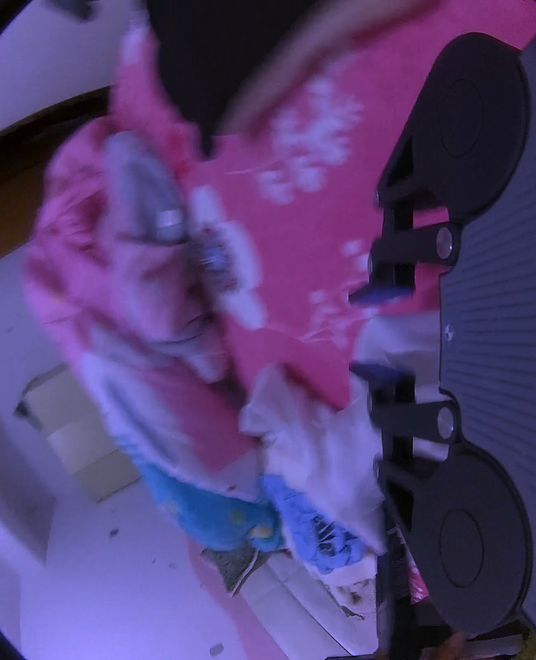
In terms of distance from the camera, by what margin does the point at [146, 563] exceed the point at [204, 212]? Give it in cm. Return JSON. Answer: {"value_cm": 81.8}
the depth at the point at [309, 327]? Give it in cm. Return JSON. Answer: {"value_cm": 34.4}
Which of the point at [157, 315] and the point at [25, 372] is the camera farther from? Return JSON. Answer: {"value": "point at [25, 372]"}
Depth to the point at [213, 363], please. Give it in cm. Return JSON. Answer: {"value_cm": 60.7}
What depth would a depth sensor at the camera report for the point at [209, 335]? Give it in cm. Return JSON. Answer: {"value_cm": 57.2}
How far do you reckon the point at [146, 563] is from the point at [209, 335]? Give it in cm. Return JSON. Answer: {"value_cm": 159.0}
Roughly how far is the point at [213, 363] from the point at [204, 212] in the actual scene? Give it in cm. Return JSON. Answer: {"value_cm": 30.3}
